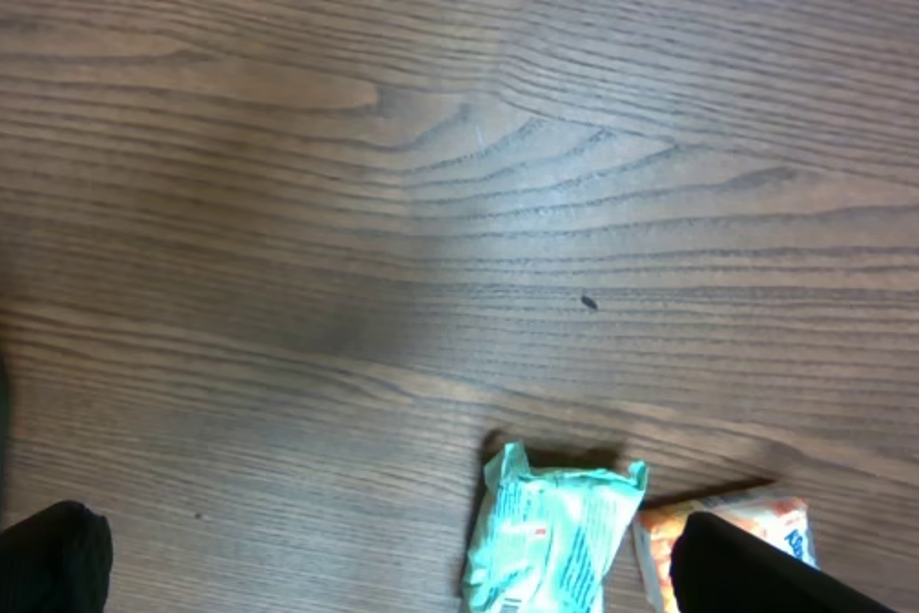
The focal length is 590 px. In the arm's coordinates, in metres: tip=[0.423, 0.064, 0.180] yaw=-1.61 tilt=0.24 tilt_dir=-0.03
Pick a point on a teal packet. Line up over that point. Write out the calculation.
Teal packet: at (555, 509)
Spot straight below the gripper: (384, 319)
Gap right in the picture: about 0.078 m
Gap up in the picture: about -0.082 m
Picture right, in the arm's axes = (cos(yaw), sin(yaw)) = (cos(-1.61), sin(-1.61)) = (-0.039, -0.999)
Picture up, in the arm's axes = (-sin(yaw), cos(yaw)) = (0.999, -0.039)
Move = gap right * picture right + gap up * picture up = 0.078 * (-0.039, -0.999) + (-0.082) * (0.999, -0.039) = (-0.085, -0.075) m
New position = tip + move = (0.423, 0.064) + (-0.085, -0.075) = (0.338, -0.011) m
Length of the move = sqrt((-0.085)^2 + (-0.075)^2) = 0.113 m
Lined up already (within 0.02 m)? 0.113 >= 0.02, so no
